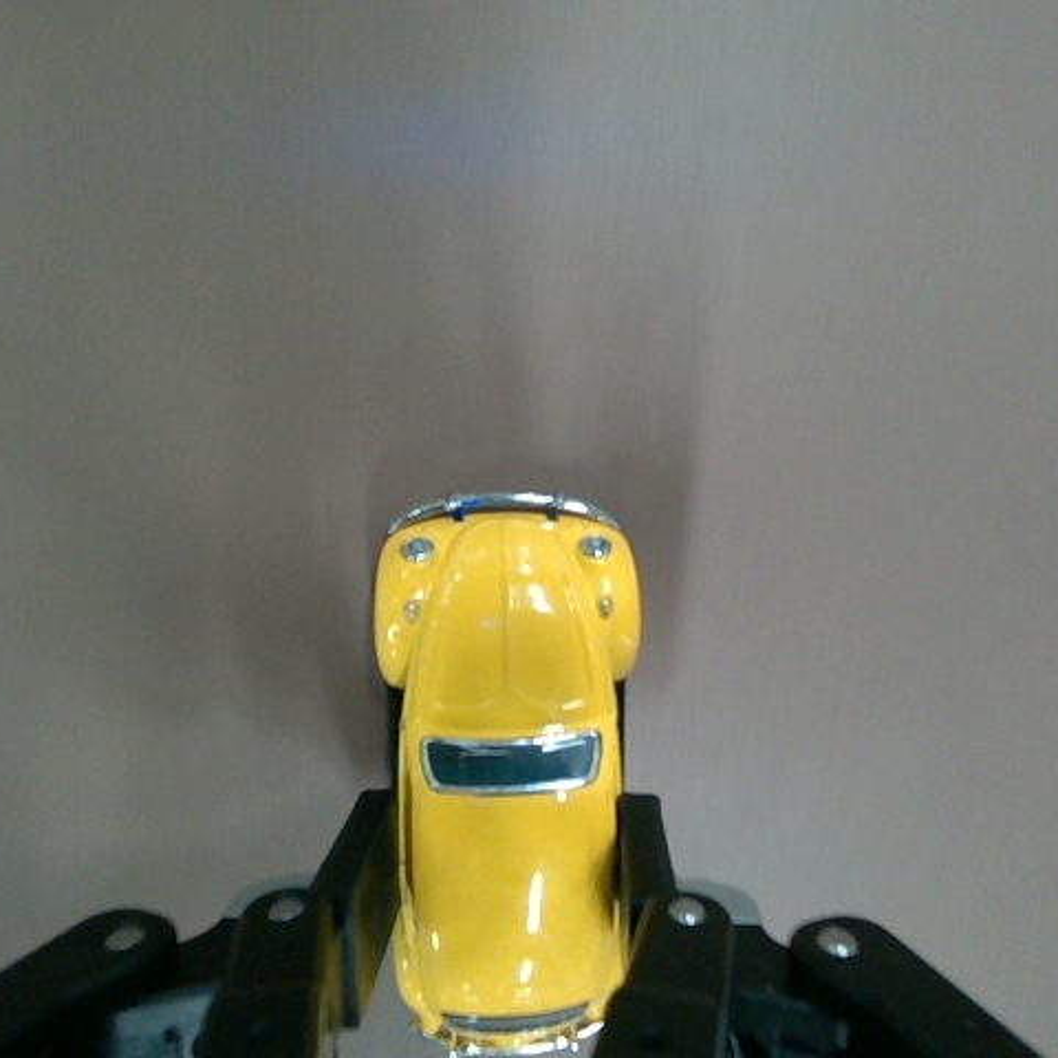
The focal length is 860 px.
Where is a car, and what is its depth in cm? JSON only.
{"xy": [503, 770], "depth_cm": 14.1}
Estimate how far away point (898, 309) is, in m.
0.164
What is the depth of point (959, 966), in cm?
19.2
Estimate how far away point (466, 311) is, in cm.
15.6
